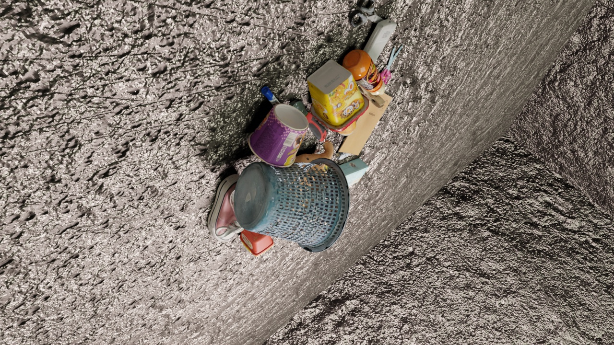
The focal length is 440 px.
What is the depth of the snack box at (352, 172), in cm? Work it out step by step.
Edge pixels: (344, 176), (368, 165)
Real span ≈ 8.7 cm
Apparent span = sqrt((368 - 344)^2 + (176 - 165)^2) = 26 px
Depth = focal length * real span / apparent span = 440 * 8.7 / 26 = 147.2 cm
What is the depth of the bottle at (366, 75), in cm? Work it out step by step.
Edge pixels: (349, 52), (382, 92)
Real span ≈ 12.2 cm
Apparent span = sqrt((382 - 349)^2 + (92 - 52)^2) = 52 px
Depth = focal length * real span / apparent span = 440 * 12.2 / 52 = 103.2 cm
